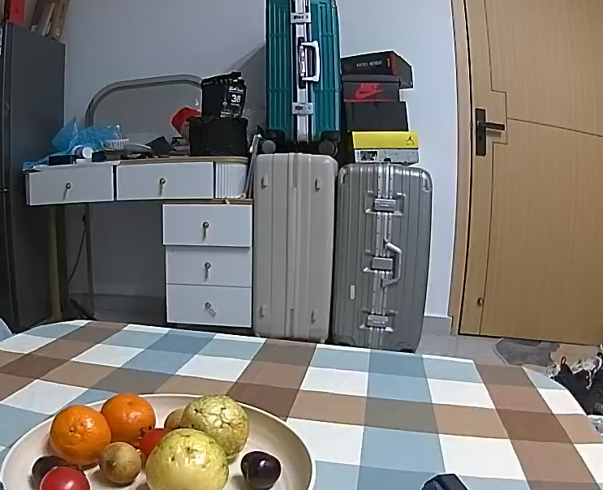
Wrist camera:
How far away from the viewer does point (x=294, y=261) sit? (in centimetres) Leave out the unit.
187.6
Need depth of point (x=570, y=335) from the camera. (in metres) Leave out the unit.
2.347
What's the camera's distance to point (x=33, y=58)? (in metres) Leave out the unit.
2.070
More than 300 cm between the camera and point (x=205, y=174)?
no
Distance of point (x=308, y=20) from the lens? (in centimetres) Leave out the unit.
182.4
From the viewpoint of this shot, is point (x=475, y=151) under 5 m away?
yes
